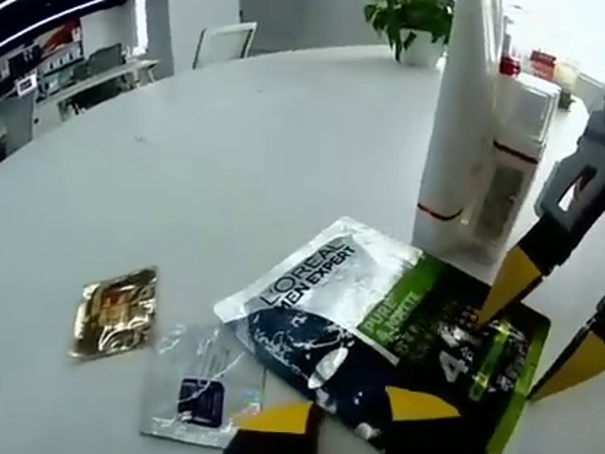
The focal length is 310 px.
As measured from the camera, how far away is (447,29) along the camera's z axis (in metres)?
0.710

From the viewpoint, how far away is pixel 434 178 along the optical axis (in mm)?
159

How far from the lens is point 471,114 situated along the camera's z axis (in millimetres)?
127

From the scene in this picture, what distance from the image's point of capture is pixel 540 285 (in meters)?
0.158

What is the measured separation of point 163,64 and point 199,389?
290.9 cm

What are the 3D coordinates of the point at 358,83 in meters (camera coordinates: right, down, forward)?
(0.106, -0.297, 0.579)

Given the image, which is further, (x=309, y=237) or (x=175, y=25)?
(x=175, y=25)

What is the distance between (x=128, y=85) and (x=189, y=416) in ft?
11.067

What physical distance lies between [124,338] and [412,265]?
177 millimetres

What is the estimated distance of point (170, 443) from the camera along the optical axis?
0.104m

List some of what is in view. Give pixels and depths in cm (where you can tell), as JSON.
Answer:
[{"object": "white bottle", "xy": [514, 143], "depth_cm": 12.9}, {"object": "round white table", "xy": [208, 181], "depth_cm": 27.7}, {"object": "gold sachet", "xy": [114, 315], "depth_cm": 16.2}, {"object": "tall white tube", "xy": [467, 106], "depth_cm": 12.5}, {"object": "small clear sachet", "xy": [201, 390]}]

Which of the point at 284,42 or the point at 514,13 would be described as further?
the point at 284,42

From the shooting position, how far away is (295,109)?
433 millimetres

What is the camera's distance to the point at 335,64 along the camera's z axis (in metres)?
0.795

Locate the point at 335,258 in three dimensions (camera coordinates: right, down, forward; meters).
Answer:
(0.020, 0.019, 0.185)

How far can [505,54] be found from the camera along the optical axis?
132 millimetres

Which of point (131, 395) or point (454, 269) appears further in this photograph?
point (454, 269)

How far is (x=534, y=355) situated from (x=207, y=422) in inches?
6.67
